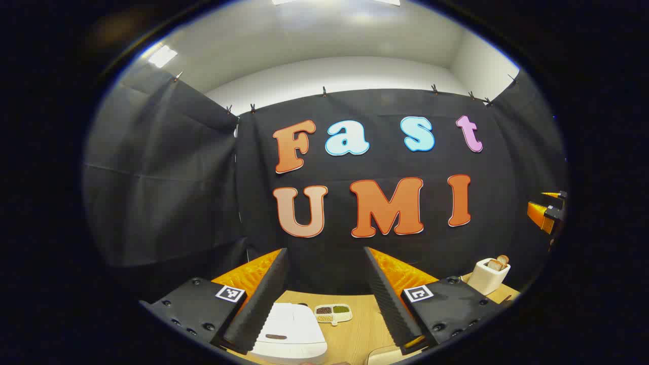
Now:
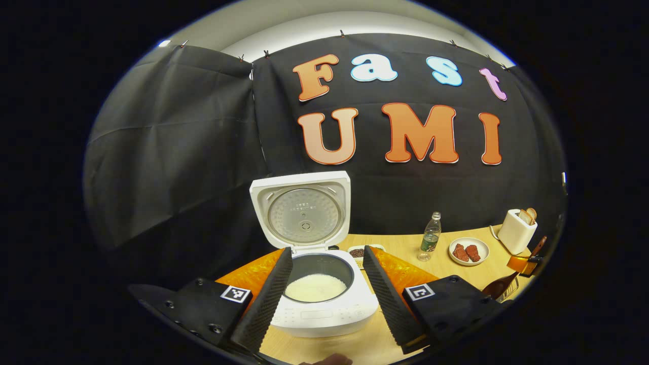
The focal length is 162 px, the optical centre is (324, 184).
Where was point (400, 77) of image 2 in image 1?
[372, 149]
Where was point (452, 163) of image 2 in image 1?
[417, 233]
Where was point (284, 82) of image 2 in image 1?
[264, 147]
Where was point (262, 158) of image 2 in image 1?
[239, 223]
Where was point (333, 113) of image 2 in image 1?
[305, 190]
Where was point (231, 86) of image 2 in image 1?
[215, 144]
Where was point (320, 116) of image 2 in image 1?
[293, 191]
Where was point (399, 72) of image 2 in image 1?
[371, 143]
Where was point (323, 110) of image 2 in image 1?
[296, 185]
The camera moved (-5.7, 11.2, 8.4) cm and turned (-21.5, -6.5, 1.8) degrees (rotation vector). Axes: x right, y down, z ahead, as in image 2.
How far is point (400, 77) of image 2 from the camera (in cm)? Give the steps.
Same point in image 1: (372, 149)
Lens distortion: too large to triangulate
Depth ≈ 54.8 cm
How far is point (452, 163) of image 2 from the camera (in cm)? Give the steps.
Same point in image 1: (417, 233)
Lens distortion: too large to triangulate
Depth ≈ 57.0 cm
